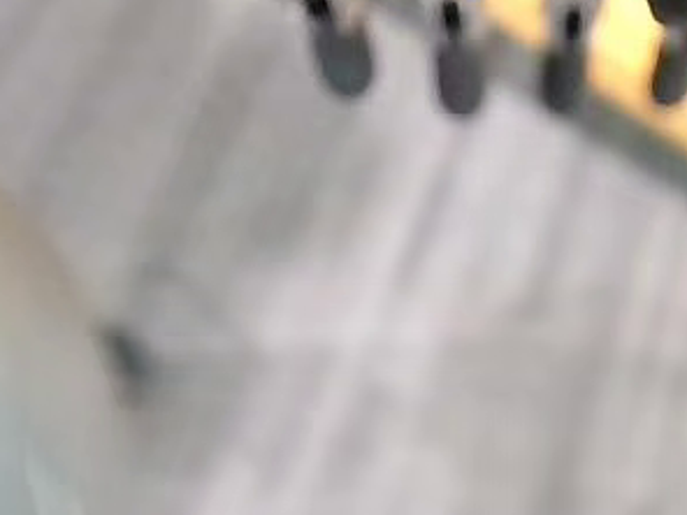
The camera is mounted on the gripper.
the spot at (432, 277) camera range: 0.553 metres
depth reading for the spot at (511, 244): 0.571 metres
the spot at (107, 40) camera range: 0.515 metres
